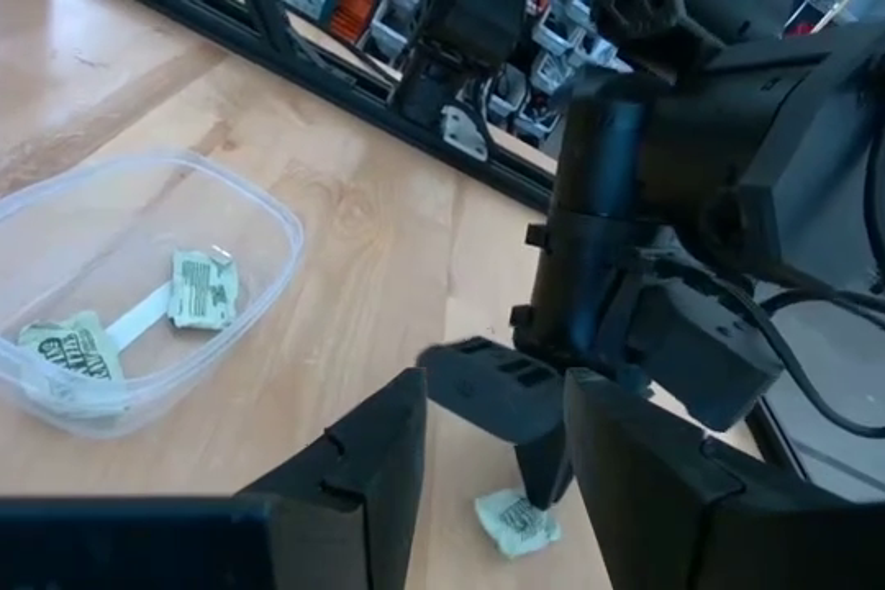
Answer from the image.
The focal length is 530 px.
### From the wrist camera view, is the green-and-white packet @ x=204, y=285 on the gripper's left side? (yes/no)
Yes.

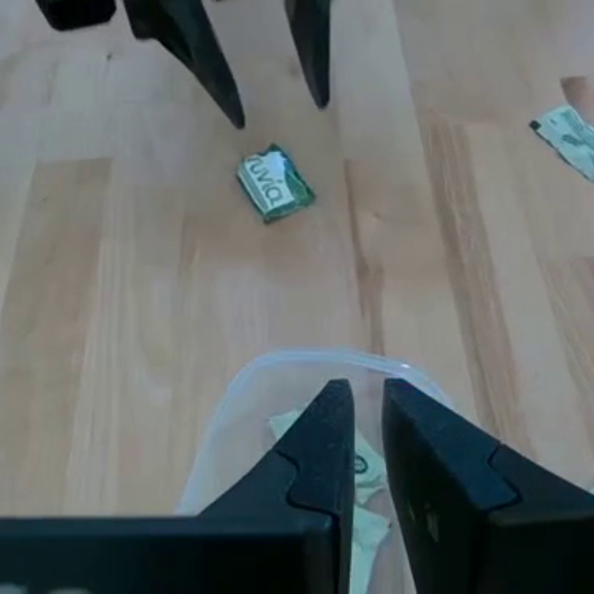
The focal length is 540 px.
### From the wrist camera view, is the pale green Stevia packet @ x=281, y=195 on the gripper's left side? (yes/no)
Yes.

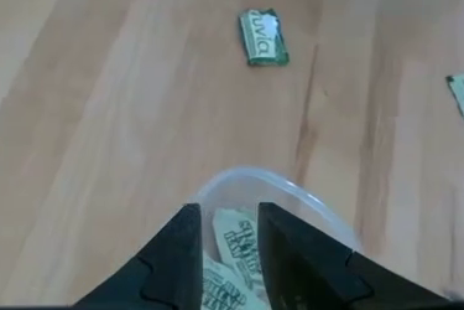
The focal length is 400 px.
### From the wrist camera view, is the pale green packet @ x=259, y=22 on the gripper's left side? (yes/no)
No.

